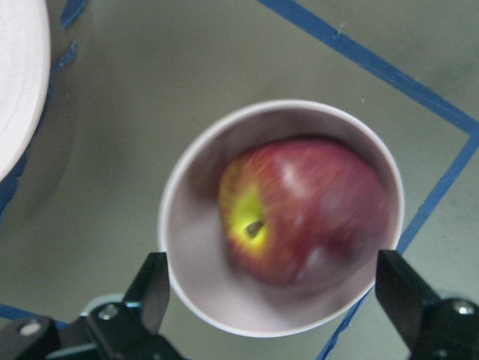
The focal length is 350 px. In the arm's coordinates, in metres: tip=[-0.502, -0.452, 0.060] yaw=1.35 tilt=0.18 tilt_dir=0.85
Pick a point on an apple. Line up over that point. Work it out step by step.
Apple: pixel (303, 206)
Going straight down, the gripper lands at: (270, 262)
Error right in the picture ≈ 0.014 m
Error up in the picture ≈ 0.027 m
Picture right, in the arm's axes = (cos(yaw), sin(yaw)) = (cos(1.35), sin(1.35)) = (0.219, 0.976)
Picture up, in the arm's axes = (-sin(yaw), cos(yaw)) = (-0.976, 0.219)
Move = error right × picture right + error up × picture up = 0.014 × (0.219, 0.976) + 0.027 × (-0.976, 0.219) = (-0.023, 0.020) m
Target = tip + move = (-0.502, -0.452) + (-0.023, 0.020) = (-0.525, -0.432) m
Distance to move = √((-0.023)² + 0.020²) = 0.030 m
Lined up already (within 0.02 m)? 0.030 ≥ 0.02, so no
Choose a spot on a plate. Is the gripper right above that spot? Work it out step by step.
Plate: pixel (24, 18)
Going straight down, the gripper lands at: (270, 262)
Error right in the picture ≈ -0.104 m
Error up in the picture ≈ 0.109 m
Picture right, in the arm's axes = (cos(yaw), sin(yaw)) = (cos(1.35), sin(1.35)) = (0.219, 0.976)
Picture up, in the arm's axes = (-sin(yaw), cos(yaw)) = (-0.976, 0.219)
Move = error right × picture right + error up × picture up = -0.104 × (0.219, 0.976) + 0.109 × (-0.976, 0.219) = (-0.129, -0.078) m
Target = tip + move = (-0.502, -0.452) + (-0.129, -0.078) = (-0.631, -0.530) m
Distance to move = √((-0.129)² + (-0.078)²) = 0.151 m
Lined up (within 0.02 m)? 0.151 ≥ 0.02, so no
